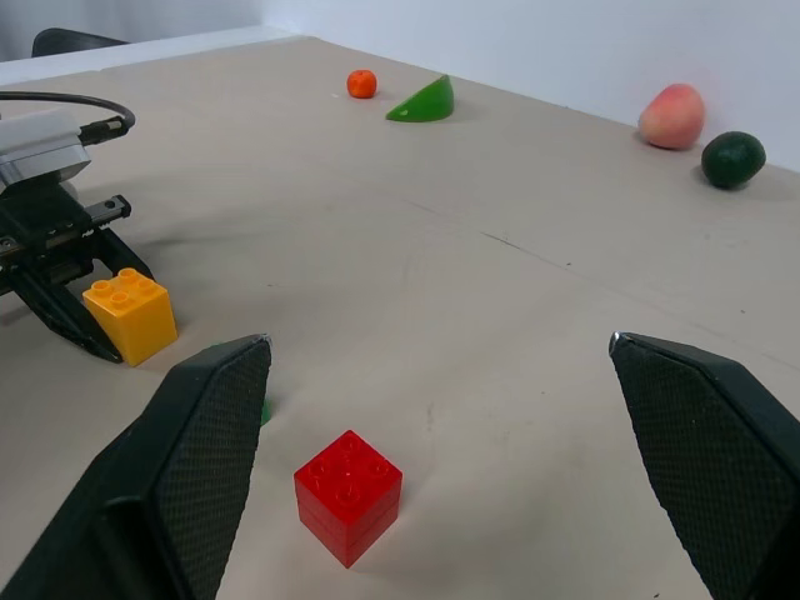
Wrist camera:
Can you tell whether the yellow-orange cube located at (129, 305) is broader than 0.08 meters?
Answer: No.
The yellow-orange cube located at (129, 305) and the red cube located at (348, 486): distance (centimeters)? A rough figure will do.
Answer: About 15 centimeters.
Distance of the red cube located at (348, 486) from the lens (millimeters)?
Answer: About 186 millimeters.
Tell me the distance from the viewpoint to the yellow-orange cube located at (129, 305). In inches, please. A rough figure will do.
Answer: About 10 inches.
